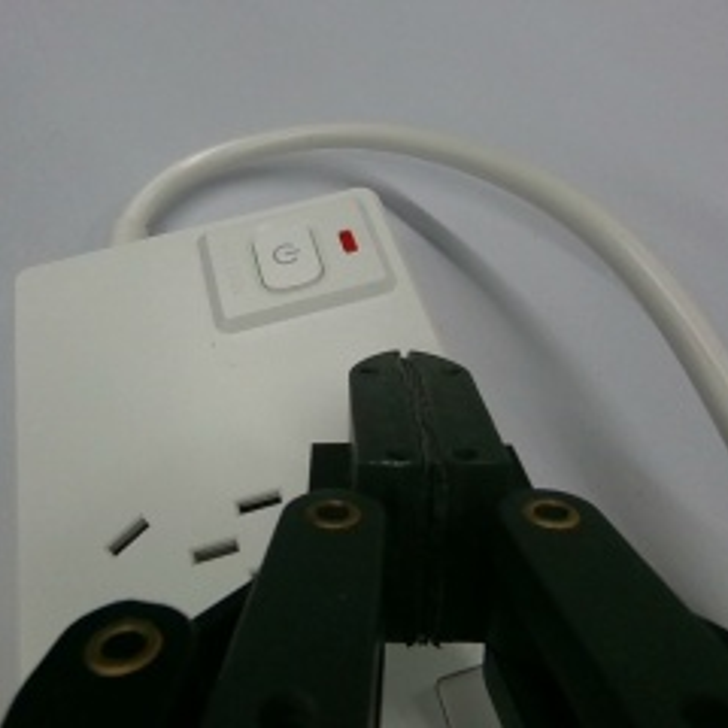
| the power switch seen at (289, 259) width, estimated (millimeters) | 12 |
| depth at the power switch seen at (289, 259) (millimeters) | 140 |
